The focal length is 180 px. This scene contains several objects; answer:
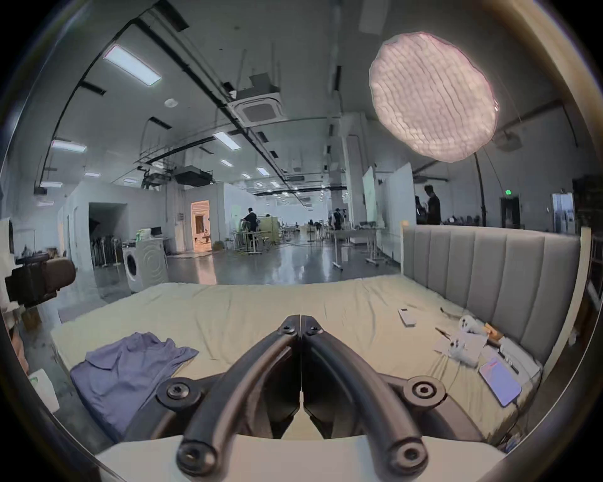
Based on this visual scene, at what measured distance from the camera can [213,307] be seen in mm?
818

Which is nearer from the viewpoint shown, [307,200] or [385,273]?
[385,273]

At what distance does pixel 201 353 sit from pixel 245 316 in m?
0.299

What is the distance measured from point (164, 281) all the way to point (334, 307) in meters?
2.942

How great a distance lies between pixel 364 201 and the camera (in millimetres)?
5828

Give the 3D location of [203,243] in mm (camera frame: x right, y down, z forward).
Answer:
(-4353, 127, 7187)

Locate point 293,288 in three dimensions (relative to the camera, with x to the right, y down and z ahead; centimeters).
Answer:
(-5.0, 30.1, 110.3)

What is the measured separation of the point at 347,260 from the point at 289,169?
565.5 cm

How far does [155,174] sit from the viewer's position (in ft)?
17.782

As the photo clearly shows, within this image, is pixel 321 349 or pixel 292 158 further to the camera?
pixel 292 158

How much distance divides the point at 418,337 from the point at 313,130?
8.091 m

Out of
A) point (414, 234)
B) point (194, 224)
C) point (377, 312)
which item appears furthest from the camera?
point (194, 224)

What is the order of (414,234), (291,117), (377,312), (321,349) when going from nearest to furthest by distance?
(321,349) < (377,312) < (414,234) < (291,117)

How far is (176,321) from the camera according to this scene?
637 mm

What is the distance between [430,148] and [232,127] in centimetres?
535.5

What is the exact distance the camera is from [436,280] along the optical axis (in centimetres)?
74.6

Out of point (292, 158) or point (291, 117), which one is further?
point (292, 158)

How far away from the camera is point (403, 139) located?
1.019m

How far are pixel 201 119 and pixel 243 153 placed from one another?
99.99 inches

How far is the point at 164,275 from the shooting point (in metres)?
2.383

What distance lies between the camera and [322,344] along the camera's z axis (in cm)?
7.7

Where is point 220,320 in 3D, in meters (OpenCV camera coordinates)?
(-0.360, 0.356, 0.692)

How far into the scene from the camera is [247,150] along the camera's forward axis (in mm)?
6975
